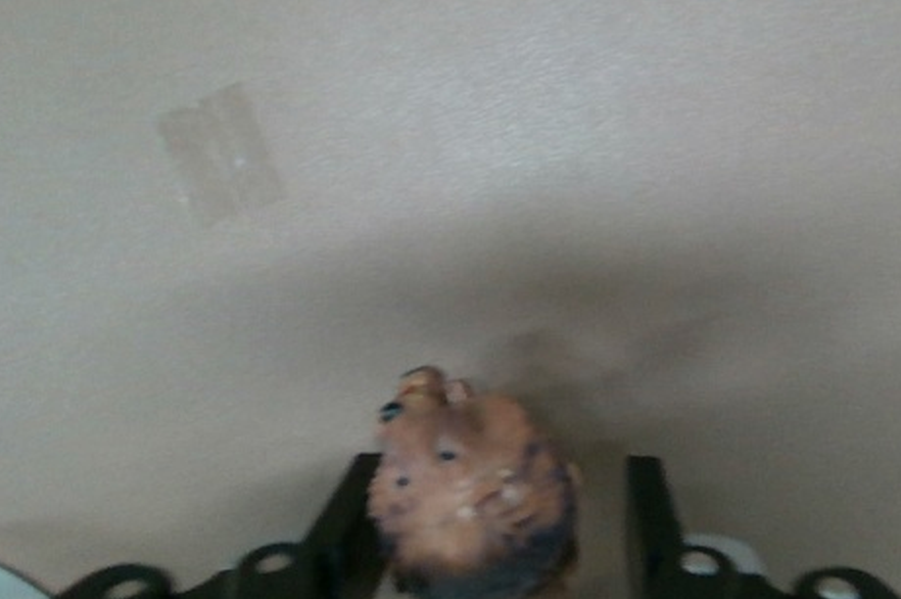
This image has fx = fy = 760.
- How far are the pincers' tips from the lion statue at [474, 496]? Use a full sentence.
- From the end effector fingertips to the lion statue at [474, 496] it is 5.5 centimetres.
